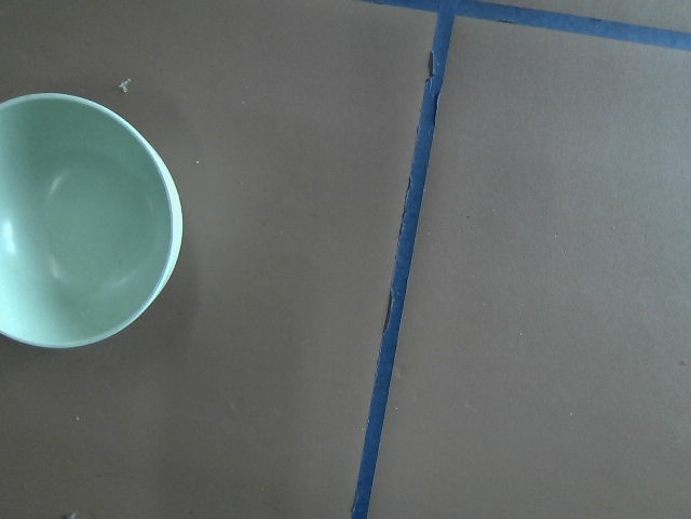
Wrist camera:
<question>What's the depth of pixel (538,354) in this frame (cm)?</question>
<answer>31.4 centimetres</answer>
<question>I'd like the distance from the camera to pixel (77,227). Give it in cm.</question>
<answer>30.7 centimetres</answer>
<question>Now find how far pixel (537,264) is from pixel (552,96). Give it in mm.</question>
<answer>102 millimetres</answer>
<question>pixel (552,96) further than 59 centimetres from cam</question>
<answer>no</answer>
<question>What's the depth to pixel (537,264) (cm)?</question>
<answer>30.9 centimetres</answer>
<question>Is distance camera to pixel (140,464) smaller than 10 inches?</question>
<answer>no</answer>
